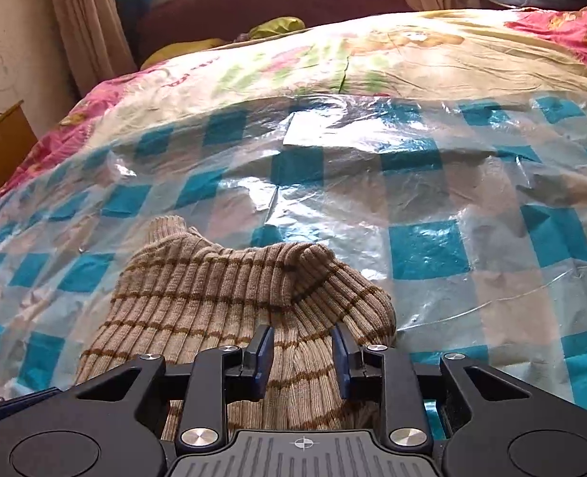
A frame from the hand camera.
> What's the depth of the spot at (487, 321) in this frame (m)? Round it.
0.19 m from the camera.
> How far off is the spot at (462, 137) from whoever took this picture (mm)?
It's roughly 324 mm from the lens.
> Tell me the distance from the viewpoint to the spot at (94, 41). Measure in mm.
The depth is 1745 mm.
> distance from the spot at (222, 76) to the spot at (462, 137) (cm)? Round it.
Close to 58 cm.
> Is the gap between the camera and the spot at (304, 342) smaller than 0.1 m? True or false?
False.
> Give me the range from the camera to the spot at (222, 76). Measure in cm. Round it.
Around 73 cm.
